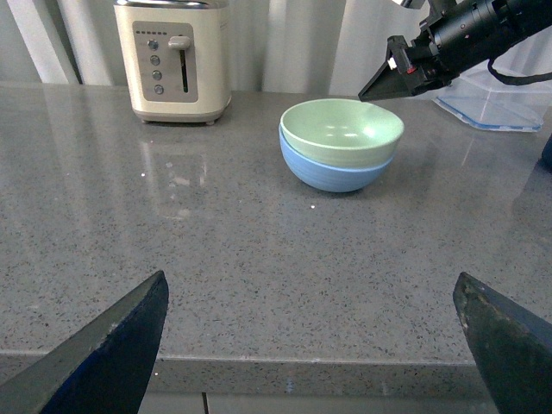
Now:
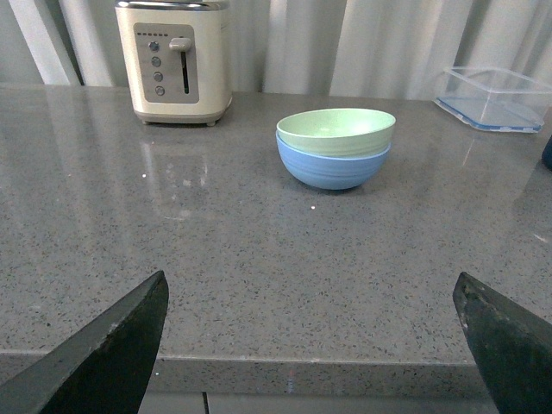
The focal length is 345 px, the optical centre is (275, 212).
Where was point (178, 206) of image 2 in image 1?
[178, 205]
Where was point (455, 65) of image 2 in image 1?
hidden
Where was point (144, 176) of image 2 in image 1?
[143, 175]
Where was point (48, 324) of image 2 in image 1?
[47, 324]
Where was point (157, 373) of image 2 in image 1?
[156, 374]
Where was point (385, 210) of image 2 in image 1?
[385, 210]
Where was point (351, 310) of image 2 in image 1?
[351, 310]
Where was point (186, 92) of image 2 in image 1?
[185, 91]
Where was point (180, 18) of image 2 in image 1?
[179, 16]
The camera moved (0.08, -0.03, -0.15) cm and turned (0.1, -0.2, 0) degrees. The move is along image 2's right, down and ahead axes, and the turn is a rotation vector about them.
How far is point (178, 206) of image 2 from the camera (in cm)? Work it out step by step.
Same point in image 1: (178, 205)
Lens distortion: small
With the camera's turn undone = (178, 205) rotated by (-0.1, 0.2, 0) degrees = (179, 206)
Shift in x = 179 - 178 = 1 px, too small to triangulate
Estimated depth ≈ 37.1 cm
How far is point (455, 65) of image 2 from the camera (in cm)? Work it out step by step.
Same point in image 1: hidden, so can't triangulate
Estimated depth ≈ 77.6 cm
